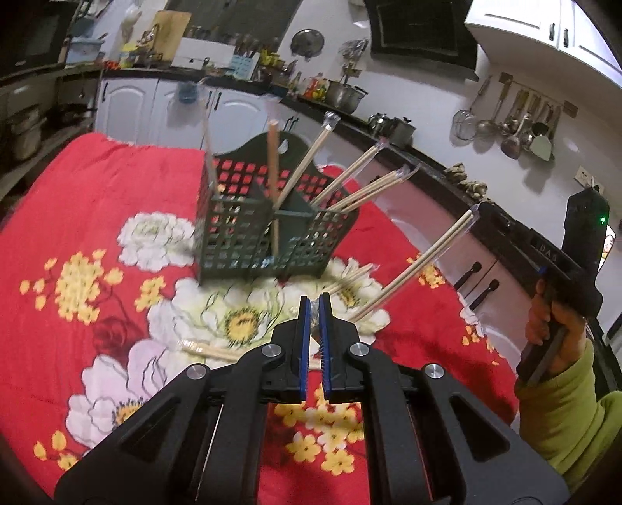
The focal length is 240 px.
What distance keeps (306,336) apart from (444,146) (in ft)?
4.162

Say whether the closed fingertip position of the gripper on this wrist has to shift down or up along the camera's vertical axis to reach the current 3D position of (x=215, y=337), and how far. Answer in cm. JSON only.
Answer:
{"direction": "down", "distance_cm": 4.9}

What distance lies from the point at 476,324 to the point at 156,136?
183.8 cm

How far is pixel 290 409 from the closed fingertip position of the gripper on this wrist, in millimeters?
113

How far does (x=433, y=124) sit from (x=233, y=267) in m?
1.282

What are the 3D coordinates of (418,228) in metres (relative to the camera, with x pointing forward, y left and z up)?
(0.570, -0.276, 0.048)

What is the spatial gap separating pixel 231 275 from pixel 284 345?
0.196m

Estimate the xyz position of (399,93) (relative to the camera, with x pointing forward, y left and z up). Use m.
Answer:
(1.209, -0.562, 0.968)

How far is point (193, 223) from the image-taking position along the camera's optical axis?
302mm

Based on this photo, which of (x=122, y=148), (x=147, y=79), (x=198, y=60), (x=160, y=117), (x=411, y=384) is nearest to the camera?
(x=411, y=384)

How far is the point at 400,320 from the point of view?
1.041 ft

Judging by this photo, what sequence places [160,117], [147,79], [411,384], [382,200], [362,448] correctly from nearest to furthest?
[411,384]
[362,448]
[382,200]
[147,79]
[160,117]

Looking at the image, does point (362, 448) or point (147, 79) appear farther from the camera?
point (147, 79)

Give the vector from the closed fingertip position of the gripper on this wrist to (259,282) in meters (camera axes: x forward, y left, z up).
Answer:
(0.146, 0.060, -0.006)

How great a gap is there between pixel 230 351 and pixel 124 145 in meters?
0.527

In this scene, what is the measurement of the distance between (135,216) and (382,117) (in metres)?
1.263

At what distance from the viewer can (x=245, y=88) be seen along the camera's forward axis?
1289 millimetres

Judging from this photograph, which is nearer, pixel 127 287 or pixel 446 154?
pixel 127 287

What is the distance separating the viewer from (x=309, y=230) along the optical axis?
26.8 cm

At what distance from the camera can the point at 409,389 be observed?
0.201 feet

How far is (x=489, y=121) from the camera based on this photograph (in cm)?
75.7

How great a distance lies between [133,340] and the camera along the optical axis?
15.3 cm

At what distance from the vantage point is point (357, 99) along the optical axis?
1229 millimetres

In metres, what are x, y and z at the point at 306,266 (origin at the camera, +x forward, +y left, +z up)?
(0.313, 0.005, -0.025)

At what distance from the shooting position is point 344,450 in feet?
0.495

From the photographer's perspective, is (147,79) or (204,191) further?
(147,79)

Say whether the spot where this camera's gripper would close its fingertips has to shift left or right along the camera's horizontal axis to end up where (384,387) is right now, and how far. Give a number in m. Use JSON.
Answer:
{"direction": "right", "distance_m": 0.021}
